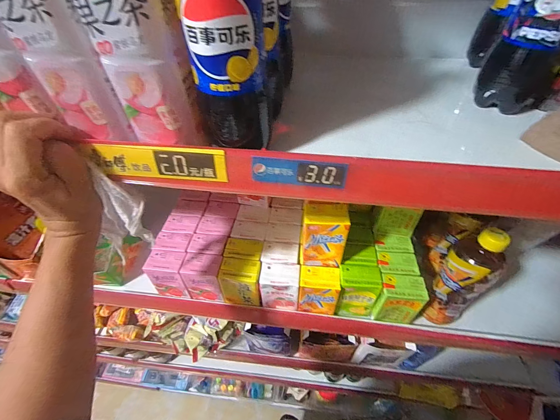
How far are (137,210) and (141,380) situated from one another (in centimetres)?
121.5

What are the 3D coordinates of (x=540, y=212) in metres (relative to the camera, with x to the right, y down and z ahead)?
(0.220, 0.002, 0.227)

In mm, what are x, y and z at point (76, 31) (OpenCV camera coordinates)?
(-142, -125, 188)

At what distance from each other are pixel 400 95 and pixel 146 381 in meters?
1.386

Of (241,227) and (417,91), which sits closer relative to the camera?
(417,91)

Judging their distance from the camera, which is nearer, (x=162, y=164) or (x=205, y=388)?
(x=162, y=164)

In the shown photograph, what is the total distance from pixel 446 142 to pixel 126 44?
27.7 centimetres

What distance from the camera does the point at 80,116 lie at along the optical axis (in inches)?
9.08

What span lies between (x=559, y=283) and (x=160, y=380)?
1.344 meters

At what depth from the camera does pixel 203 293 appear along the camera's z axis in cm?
49.3

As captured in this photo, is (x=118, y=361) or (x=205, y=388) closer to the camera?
(x=118, y=361)

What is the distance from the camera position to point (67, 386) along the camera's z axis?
0.258m

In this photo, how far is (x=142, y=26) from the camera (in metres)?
0.175

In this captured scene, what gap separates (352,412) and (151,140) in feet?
4.104

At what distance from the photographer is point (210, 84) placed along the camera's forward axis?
0.651ft

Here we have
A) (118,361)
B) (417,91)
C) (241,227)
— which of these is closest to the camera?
(417,91)

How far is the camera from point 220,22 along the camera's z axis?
0.169 meters

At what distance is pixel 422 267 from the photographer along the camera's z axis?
22.62 inches

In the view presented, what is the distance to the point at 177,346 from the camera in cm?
70.4

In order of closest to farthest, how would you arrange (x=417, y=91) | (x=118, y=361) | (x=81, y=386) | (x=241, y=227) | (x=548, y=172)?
(x=548, y=172) → (x=81, y=386) → (x=417, y=91) → (x=241, y=227) → (x=118, y=361)

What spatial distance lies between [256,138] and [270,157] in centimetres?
3.2

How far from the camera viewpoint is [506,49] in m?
0.275

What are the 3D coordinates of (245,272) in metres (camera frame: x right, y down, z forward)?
(-0.056, 0.103, 0.440)
